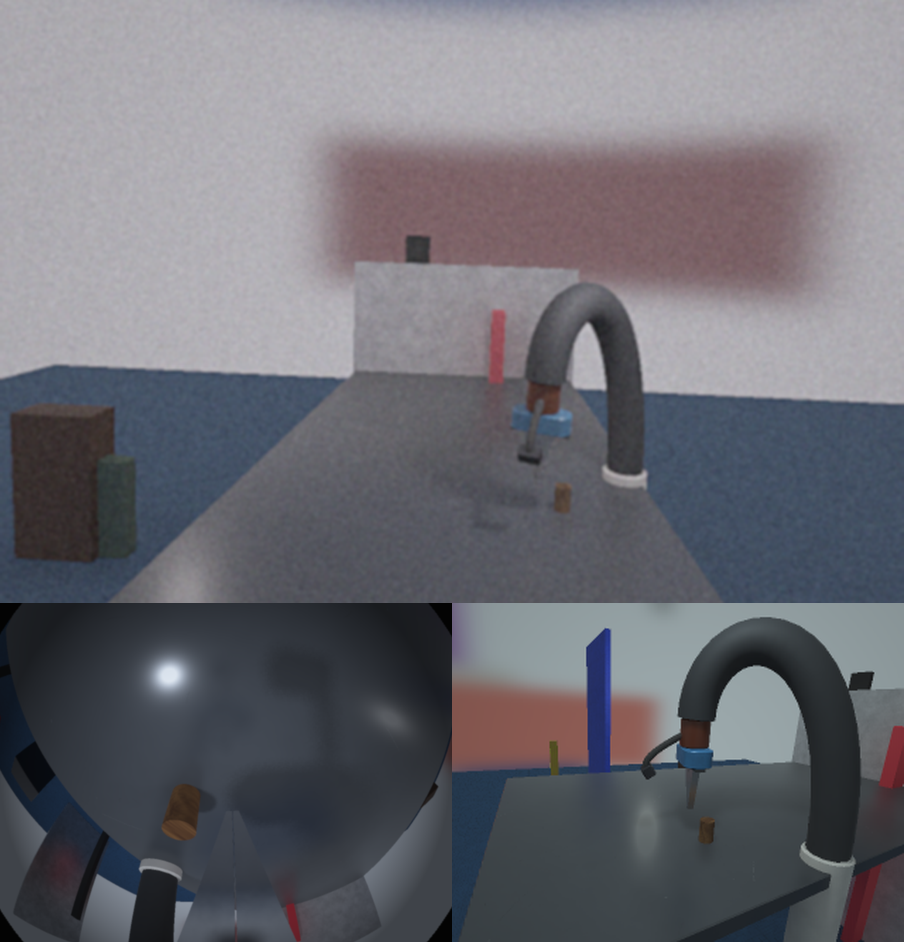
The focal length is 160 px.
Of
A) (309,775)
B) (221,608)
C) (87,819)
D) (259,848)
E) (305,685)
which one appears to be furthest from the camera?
(87,819)

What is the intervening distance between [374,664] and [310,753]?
0.402ft

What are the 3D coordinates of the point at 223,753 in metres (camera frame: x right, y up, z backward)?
(-0.002, 0.017, -0.143)

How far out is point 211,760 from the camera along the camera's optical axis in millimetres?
146

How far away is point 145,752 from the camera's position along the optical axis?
13.9 centimetres

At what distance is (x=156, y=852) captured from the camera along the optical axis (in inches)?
9.58

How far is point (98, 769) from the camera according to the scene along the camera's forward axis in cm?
14.6

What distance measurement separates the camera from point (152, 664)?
0.318ft

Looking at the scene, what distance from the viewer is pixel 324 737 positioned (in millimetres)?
136

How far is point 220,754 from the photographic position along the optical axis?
0.14 meters

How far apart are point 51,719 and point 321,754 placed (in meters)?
0.31

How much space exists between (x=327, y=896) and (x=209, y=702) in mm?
1233

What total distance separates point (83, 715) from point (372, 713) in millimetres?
297

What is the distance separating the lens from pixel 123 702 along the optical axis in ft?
0.36

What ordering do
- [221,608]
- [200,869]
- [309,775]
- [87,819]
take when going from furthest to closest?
[87,819] > [200,869] > [309,775] > [221,608]

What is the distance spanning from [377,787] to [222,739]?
0.829 feet

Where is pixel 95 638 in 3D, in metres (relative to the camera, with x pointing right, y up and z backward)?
(-0.110, 0.114, -0.073)

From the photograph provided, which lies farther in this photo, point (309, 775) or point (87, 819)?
point (87, 819)

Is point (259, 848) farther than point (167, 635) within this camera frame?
Yes

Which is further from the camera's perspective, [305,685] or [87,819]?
[87,819]

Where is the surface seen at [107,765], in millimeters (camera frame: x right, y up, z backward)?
(-128, 7, -144)

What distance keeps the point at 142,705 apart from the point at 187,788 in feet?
0.29

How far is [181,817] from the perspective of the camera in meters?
0.12
